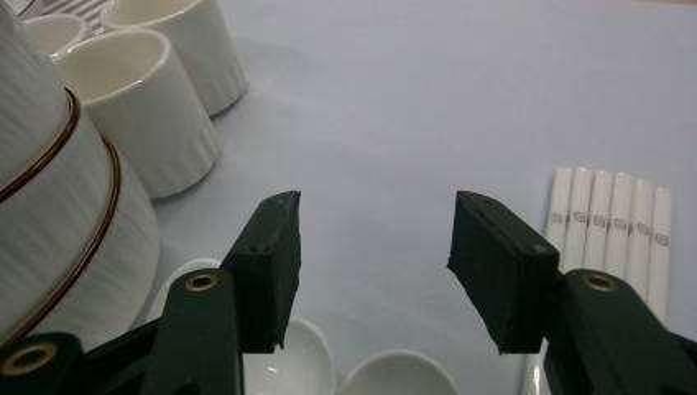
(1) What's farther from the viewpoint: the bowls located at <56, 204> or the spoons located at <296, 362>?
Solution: The spoons
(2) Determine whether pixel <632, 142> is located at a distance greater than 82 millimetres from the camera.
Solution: Yep
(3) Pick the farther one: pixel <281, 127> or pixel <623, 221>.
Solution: Pixel <281, 127>
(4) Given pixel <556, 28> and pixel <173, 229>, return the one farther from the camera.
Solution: Pixel <556, 28>
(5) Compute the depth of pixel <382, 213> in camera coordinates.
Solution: Approximately 179 millimetres
